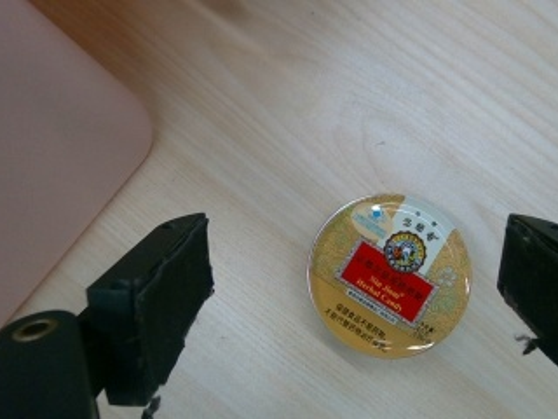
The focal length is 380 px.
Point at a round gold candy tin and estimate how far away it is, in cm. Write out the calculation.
Pixel: (389, 264)
Edges: (332, 217), (448, 333)
Apparent size = sqrt((448 - 332)^2 + (333 - 217)^2) = 164 px
Actual size ≈ 6.9 cm
Distance from the camera = focal length * actual size / apparent size = 380 * 6.9 / 164 = 16.0 cm
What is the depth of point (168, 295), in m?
0.075
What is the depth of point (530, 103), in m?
0.193
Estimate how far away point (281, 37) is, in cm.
19.4
